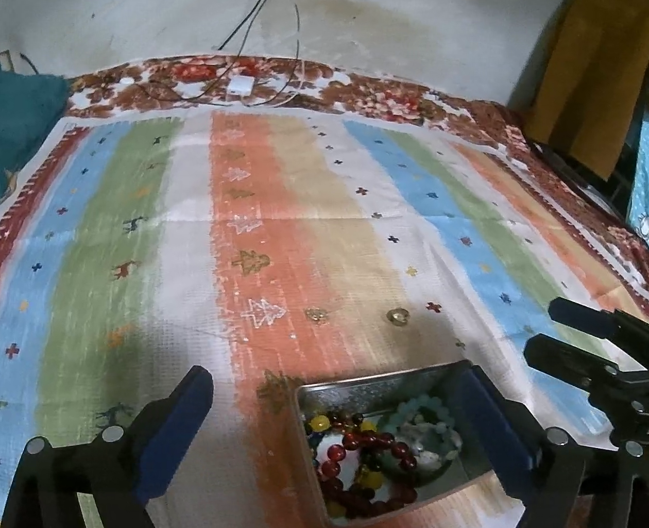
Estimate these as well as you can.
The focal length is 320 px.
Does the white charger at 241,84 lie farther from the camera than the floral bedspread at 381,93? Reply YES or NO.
NO
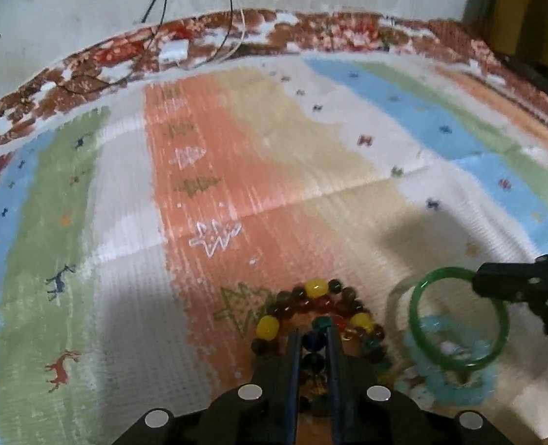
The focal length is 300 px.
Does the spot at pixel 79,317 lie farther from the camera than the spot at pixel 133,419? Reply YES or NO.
YES
